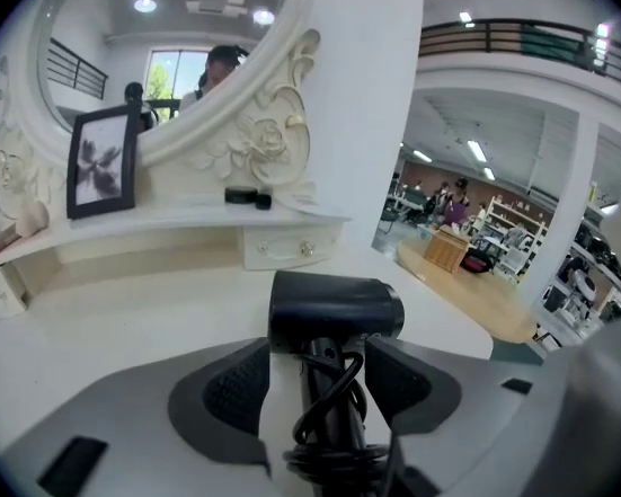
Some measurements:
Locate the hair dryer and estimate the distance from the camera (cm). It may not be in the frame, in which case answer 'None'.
(334, 307), 11.5 cm
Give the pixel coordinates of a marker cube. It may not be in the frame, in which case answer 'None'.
None
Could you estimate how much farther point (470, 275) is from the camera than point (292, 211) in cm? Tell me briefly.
Point (470, 275) is 23.6 cm farther back.
